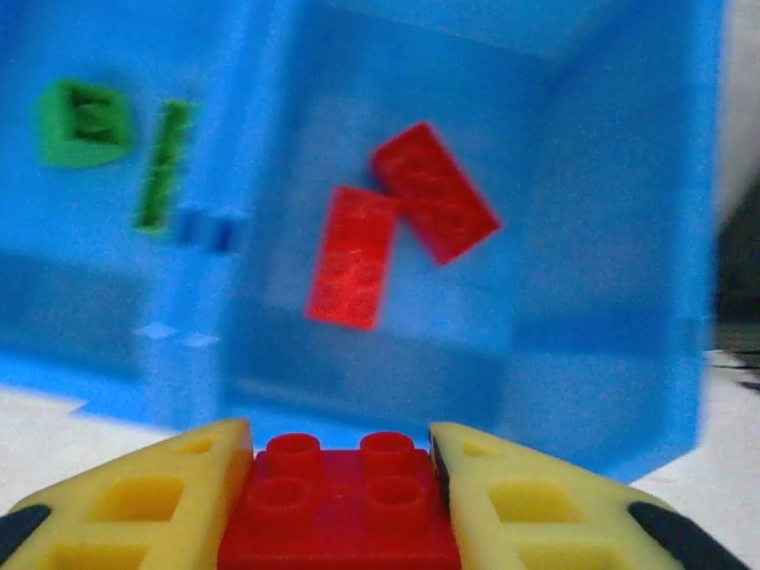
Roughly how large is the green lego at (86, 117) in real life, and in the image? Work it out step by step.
True size ≈ 3.8 cm
Edge pixels: (86, 84), (86, 166)
Size in pixels = 166 - 84 = 82 px
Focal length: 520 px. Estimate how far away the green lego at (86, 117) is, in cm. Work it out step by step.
Distance = focal length × true size / size in pixels = 520 × 3.8 / 82 = 24.1 cm
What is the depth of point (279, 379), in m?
0.248
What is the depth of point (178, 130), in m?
0.241
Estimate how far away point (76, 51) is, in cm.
26.7
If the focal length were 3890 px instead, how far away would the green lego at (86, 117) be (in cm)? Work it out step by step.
Distance = focal length × true size / size in pixels = 3890 × 3.8 / 82 = 180.3 cm
